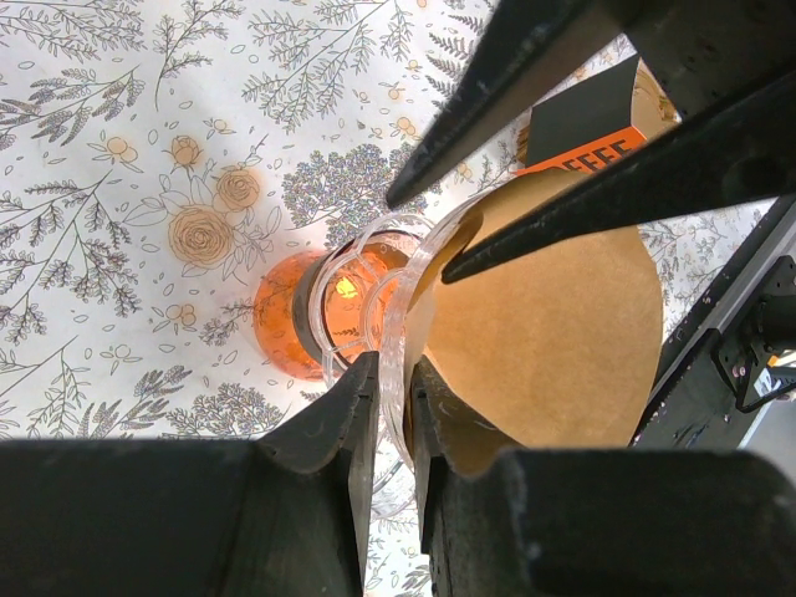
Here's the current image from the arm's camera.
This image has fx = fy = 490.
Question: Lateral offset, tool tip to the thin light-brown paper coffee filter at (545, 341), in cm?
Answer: right 5.5 cm

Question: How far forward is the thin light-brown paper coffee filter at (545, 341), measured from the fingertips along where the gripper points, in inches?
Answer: around 0.9 in

